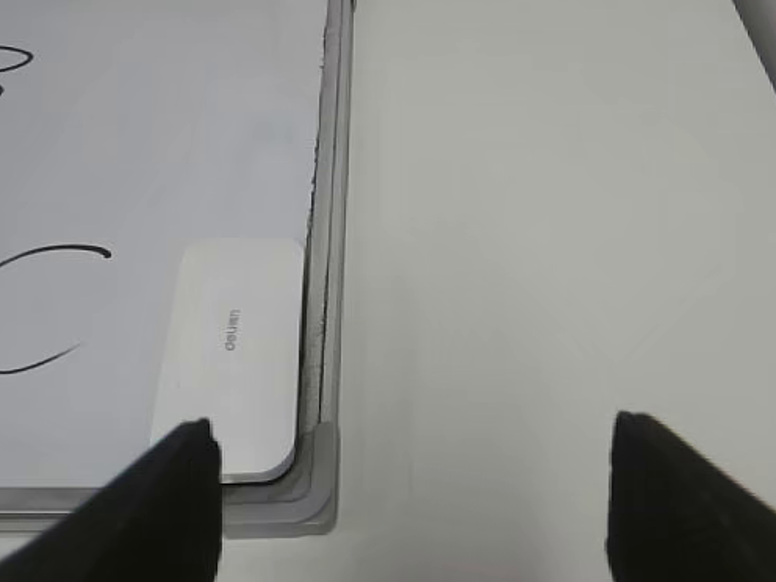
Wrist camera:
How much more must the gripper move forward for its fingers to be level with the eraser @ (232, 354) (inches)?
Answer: About 8.3 inches, forward only.
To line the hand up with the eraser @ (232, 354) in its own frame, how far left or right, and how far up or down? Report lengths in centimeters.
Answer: Move the gripper 7.8 centimeters left and 8.9 centimeters down.
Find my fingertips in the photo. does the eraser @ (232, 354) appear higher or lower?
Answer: In the photo, the eraser @ (232, 354) appears higher than the fingertips.
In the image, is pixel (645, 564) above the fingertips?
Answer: No.
